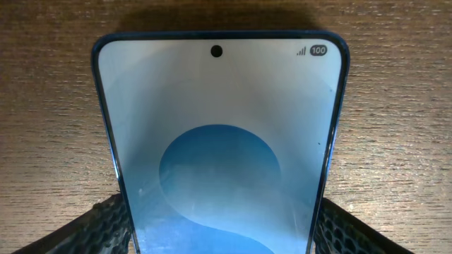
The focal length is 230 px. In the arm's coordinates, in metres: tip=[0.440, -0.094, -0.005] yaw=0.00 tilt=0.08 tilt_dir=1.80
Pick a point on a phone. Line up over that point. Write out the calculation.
Phone: at (220, 99)
Spot straight below the gripper: (223, 208)
Gap right in the picture ≈ -0.001 m
Gap up in the picture ≈ 0.049 m
Picture right, in the arm's axes = (cos(yaw), sin(yaw)) = (cos(0.00), sin(0.00)) = (1.000, 0.000)
Picture up, in the arm's axes = (-sin(yaw), cos(yaw)) = (0.000, 1.000)
Move = gap right × picture right + gap up × picture up = -0.001 × (1.000, 0.000) + 0.049 × (0.000, 1.000) = (-0.001, 0.049) m
Goal = tip + move = (0.440, -0.094) + (-0.001, 0.049) = (0.439, -0.045) m
Length of the move = √((-0.001)² + 0.049²) = 0.049 m
Lined up to begin with (within 0.02 m)? 0.049 ≥ 0.02, so no
